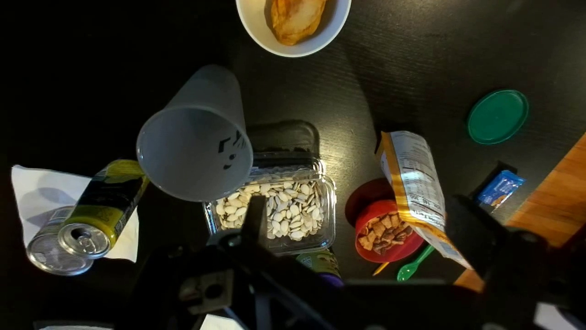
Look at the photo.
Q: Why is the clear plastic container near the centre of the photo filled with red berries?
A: The clear plastic container does not hold red berries; it holds pale, whitish seeds or nuts.
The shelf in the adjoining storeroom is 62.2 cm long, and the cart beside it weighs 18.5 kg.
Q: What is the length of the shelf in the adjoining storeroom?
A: 62.2 cm
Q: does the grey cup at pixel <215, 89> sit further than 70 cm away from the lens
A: no
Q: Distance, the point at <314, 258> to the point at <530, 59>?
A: ~43.1 cm
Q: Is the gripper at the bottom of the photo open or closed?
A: It appears to be open.
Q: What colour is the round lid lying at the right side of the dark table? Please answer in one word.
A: Green
